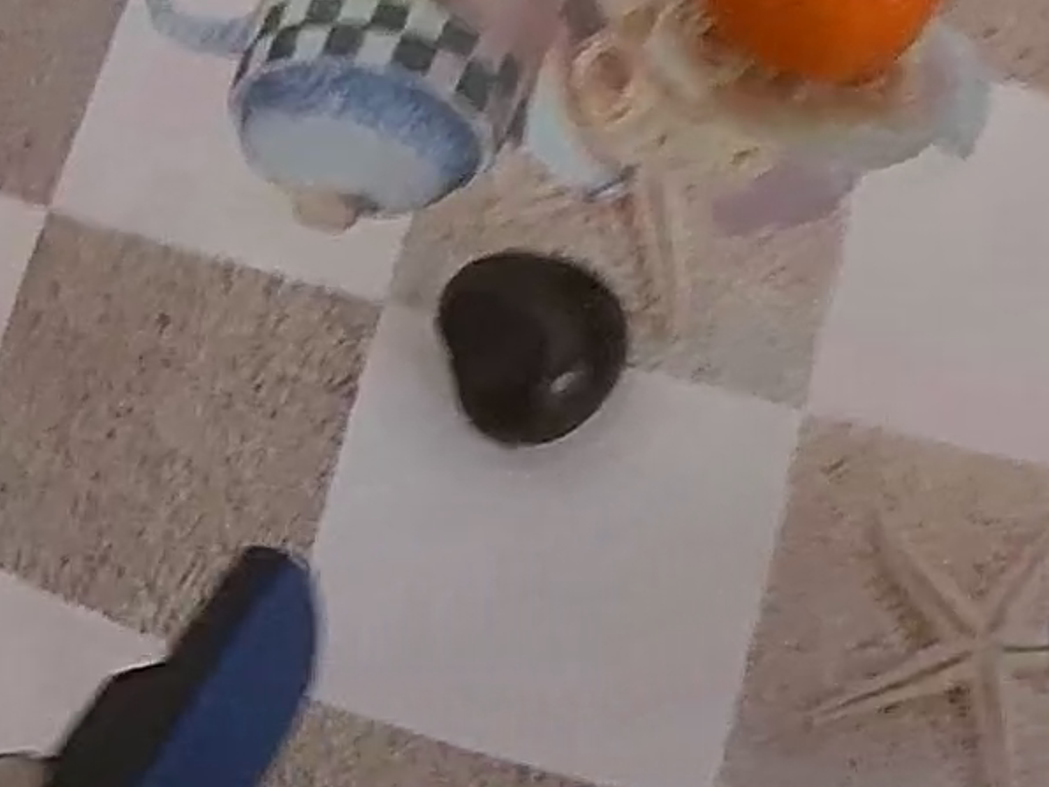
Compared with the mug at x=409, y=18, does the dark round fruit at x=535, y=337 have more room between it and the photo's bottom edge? no
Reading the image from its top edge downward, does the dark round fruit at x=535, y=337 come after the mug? yes
